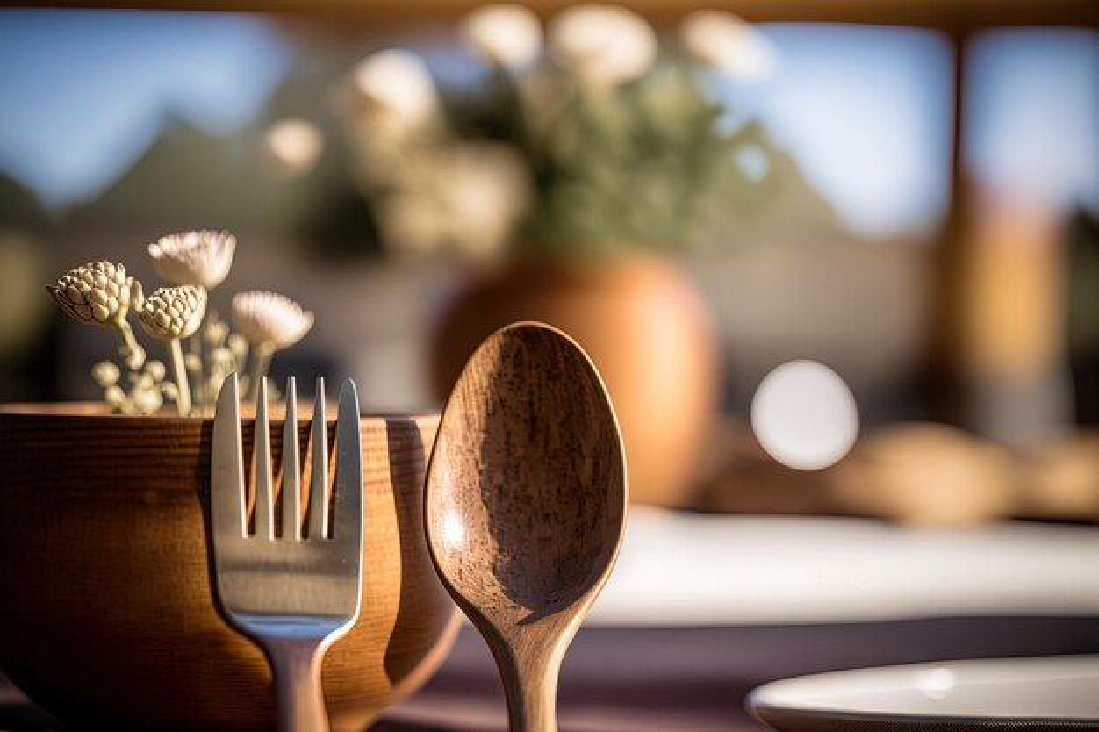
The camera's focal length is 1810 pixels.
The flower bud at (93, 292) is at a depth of 14.9 in.
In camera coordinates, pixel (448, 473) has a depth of 15.9 in.
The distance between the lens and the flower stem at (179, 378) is 16.2 in.
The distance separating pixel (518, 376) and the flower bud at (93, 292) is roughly 3.8 in.
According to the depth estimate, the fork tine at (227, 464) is 14.9 in from the camera.
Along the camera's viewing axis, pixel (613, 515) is 15.9 in out.
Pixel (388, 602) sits 15.7 in from the camera.
